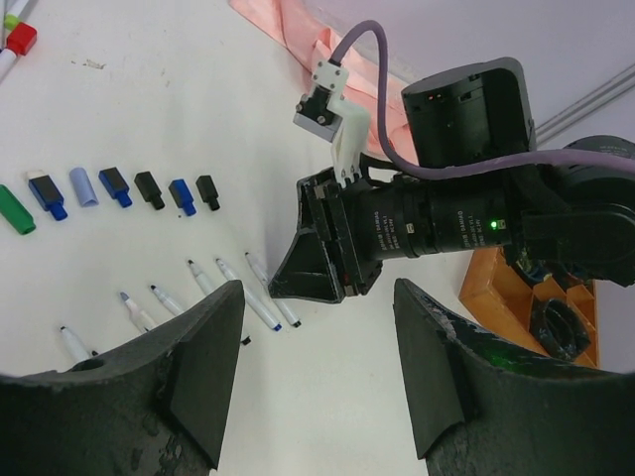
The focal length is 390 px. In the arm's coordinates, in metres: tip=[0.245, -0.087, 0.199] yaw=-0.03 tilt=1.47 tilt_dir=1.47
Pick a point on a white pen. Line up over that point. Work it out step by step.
White pen: at (259, 307)
Spot straight below the gripper: (171, 380)
Error right in the picture ≈ 0.063 m
Error up in the picture ≈ 0.069 m
Picture right, in the arm's axes = (cos(yaw), sin(yaw)) = (cos(-0.03), sin(-0.03)) = (1.000, -0.030)
Picture up, in the arm's axes = (-sin(yaw), cos(yaw)) = (0.030, 1.000)
Move = error right × picture right + error up × picture up = 0.063 × (1.000, -0.030) + 0.069 × (0.030, 1.000) = (0.065, 0.067) m
Goal = tip + move = (0.245, -0.087) + (0.065, 0.067) = (0.310, -0.020) m
Distance to move = √(0.065² + 0.067²) = 0.093 m
Lined up already (within 0.02 m)? 0.093 ≥ 0.02, so no
